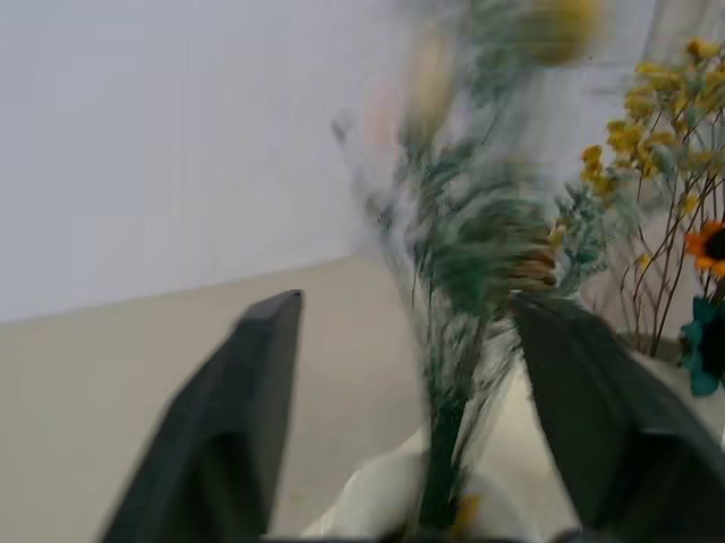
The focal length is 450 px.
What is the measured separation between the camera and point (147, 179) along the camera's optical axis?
473 millimetres

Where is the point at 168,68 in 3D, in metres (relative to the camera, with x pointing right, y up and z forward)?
(-0.206, 0.217, 0.466)

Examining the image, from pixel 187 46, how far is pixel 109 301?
286 millimetres

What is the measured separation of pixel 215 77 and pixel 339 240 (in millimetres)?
322

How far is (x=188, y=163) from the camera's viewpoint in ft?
1.667

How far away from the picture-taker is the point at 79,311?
0.460 metres

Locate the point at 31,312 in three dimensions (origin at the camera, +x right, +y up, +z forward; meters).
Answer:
(-0.306, -0.036, 0.406)

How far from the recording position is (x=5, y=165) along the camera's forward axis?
370mm

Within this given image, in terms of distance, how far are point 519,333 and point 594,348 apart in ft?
0.078

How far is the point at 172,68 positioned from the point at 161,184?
124 millimetres

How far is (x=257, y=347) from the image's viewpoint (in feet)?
0.245

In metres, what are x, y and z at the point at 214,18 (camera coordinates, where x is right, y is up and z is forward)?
(-0.166, 0.287, 0.495)

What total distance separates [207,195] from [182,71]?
0.451ft

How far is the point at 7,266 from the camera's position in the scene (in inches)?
15.12

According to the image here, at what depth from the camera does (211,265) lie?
564 mm

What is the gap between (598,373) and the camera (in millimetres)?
72

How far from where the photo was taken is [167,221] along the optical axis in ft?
1.640
